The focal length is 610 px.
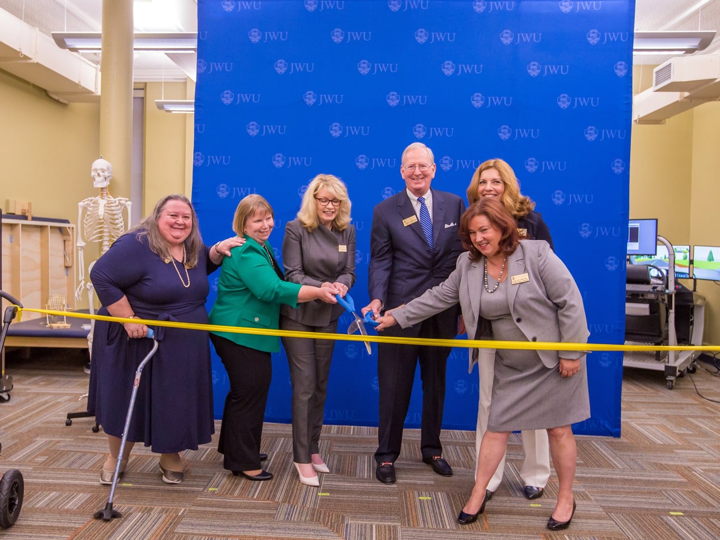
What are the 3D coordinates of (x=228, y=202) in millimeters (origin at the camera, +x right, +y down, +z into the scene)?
(-907, -464, 4156)

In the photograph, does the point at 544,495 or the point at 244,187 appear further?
the point at 244,187

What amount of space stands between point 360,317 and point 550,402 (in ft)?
5.34

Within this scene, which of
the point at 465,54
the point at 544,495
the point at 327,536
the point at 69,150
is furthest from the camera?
the point at 69,150

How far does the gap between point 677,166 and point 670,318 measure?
2.86 metres

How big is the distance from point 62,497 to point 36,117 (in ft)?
20.4

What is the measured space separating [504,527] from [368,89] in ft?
9.16

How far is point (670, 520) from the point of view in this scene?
290 centimetres

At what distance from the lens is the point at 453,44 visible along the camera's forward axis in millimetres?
4097

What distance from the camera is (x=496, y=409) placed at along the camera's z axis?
104 inches

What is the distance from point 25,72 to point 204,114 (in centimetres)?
399

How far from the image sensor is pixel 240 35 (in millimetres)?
4100

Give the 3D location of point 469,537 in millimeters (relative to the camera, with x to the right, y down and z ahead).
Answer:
(464, 1140, 2622)

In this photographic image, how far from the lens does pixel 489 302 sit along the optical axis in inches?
104

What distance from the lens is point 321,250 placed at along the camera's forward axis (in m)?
3.07

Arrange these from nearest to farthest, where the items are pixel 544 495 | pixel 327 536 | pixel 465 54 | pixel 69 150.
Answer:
1. pixel 327 536
2. pixel 544 495
3. pixel 465 54
4. pixel 69 150

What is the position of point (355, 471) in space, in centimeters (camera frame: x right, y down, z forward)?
(-3, 111, 337)

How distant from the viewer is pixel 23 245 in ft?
22.1

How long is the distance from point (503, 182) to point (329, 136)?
61.2 inches

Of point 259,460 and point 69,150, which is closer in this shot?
point 259,460

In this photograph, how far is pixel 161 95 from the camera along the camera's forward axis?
958cm

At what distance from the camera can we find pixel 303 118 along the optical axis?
4.14m

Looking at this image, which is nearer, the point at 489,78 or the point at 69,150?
the point at 489,78
